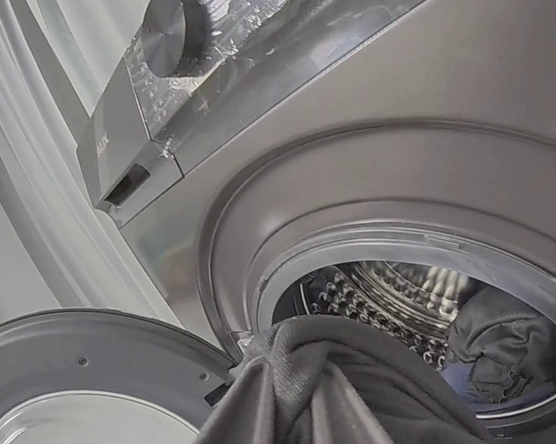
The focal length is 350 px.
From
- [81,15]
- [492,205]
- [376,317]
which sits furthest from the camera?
[81,15]

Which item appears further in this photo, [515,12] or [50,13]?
[50,13]

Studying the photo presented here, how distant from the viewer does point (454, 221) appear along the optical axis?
18.1cm

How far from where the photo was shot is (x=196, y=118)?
236 millimetres

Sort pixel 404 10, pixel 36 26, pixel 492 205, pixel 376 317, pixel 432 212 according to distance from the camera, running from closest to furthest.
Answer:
pixel 404 10 < pixel 492 205 < pixel 432 212 < pixel 376 317 < pixel 36 26

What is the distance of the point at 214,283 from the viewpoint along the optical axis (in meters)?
0.37

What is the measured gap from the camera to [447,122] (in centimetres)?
14.8

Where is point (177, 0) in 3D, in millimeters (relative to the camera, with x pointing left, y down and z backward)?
(63, -136, -181)

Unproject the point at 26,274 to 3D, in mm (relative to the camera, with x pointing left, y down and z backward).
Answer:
(2652, 615, -3168)

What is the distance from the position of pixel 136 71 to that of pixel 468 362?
0.50 m

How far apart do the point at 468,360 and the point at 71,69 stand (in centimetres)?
158.3

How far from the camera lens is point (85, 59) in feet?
3.83

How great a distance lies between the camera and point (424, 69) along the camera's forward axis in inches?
5.49

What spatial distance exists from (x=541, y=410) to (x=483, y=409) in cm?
7.8

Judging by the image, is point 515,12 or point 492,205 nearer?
point 515,12

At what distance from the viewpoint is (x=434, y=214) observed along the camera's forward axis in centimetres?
18.7

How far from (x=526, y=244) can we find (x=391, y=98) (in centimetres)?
10.8

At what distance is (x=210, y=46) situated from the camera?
0.625ft

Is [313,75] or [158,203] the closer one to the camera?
[313,75]

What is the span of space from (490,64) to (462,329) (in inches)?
15.18

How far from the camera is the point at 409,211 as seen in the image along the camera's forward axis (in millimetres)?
196

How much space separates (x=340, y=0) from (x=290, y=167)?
11.2 centimetres

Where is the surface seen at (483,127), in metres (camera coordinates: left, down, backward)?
(-0.096, -0.042, -0.140)
